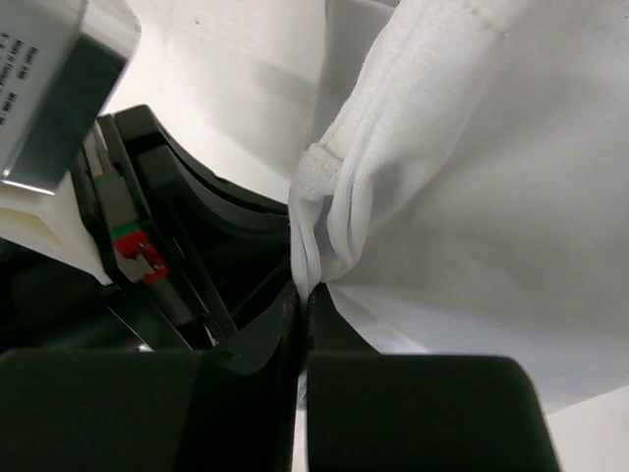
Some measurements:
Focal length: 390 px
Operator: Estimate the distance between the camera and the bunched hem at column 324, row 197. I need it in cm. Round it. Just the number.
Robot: 12
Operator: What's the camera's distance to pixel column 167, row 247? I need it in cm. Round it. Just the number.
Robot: 12
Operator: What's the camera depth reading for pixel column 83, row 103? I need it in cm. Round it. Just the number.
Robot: 8
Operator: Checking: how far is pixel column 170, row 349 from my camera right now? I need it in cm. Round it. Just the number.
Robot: 14
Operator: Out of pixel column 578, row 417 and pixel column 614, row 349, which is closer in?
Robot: pixel column 614, row 349
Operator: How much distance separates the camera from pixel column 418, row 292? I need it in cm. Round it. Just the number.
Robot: 18
